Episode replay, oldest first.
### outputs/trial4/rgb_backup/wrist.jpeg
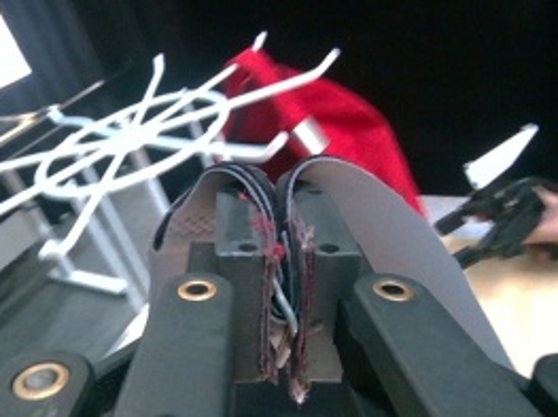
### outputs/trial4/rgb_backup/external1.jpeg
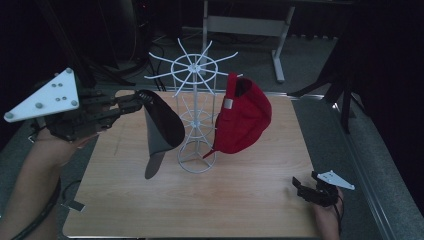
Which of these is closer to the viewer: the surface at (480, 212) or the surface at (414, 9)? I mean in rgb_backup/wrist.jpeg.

the surface at (480, 212)

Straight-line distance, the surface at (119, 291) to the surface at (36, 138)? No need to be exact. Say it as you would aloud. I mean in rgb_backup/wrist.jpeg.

seventy-three centimetres

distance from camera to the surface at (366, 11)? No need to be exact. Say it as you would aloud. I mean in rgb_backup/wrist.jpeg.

one hundred twenty-eight centimetres

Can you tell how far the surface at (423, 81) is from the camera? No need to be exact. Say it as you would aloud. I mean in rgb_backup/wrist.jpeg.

one hundred thirty-two centimetres

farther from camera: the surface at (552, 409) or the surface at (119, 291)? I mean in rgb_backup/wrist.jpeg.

the surface at (119, 291)

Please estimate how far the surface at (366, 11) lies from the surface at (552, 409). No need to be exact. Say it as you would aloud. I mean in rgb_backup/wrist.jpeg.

one hundred thirty-six centimetres

